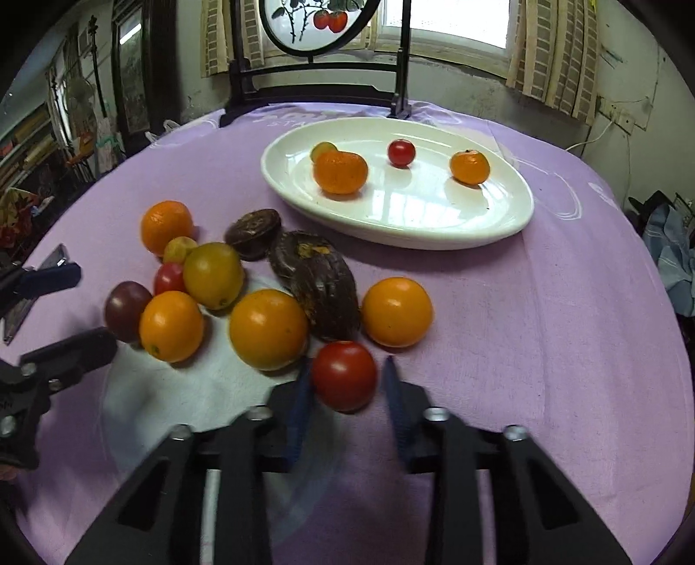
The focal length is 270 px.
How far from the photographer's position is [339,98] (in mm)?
388

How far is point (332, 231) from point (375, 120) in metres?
0.21

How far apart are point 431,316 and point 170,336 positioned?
5.12 inches

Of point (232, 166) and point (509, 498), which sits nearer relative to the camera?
point (509, 498)

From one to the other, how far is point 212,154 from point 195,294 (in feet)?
0.91

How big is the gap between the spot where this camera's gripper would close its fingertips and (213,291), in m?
0.09

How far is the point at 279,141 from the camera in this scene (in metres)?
0.23

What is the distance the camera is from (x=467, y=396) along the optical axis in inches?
4.70

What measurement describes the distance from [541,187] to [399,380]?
1.044 ft

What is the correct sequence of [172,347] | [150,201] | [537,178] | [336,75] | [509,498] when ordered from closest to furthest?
[509,498] < [172,347] < [150,201] < [537,178] < [336,75]

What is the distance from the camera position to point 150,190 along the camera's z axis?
0.832 ft

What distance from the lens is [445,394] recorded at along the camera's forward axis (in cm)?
12.0

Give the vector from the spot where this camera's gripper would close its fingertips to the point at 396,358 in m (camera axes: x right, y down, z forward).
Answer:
(0.023, -0.004, 0.004)

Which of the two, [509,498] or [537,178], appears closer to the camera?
[509,498]

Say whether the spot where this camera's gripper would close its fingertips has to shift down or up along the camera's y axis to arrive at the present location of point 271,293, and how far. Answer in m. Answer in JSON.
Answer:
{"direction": "up", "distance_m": 0.038}

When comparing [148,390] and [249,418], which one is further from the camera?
[148,390]

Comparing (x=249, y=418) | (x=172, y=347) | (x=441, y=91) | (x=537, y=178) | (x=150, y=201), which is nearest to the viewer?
(x=249, y=418)

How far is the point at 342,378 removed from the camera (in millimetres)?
103

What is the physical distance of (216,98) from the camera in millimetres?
1001

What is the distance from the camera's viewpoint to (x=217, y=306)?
0.14 meters

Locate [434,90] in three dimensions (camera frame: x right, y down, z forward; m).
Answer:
(0.322, -0.783, 0.761)

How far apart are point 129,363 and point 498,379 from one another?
219 mm

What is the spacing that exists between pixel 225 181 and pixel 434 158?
0.24 metres

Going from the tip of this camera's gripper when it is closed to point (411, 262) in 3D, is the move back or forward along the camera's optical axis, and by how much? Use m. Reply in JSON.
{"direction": "forward", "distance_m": 0.047}

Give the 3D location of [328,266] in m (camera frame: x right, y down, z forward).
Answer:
(-0.009, -0.013, 0.116)

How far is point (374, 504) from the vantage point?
0.09 meters

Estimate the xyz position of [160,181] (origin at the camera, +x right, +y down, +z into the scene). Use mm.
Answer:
(-251, -151, 265)
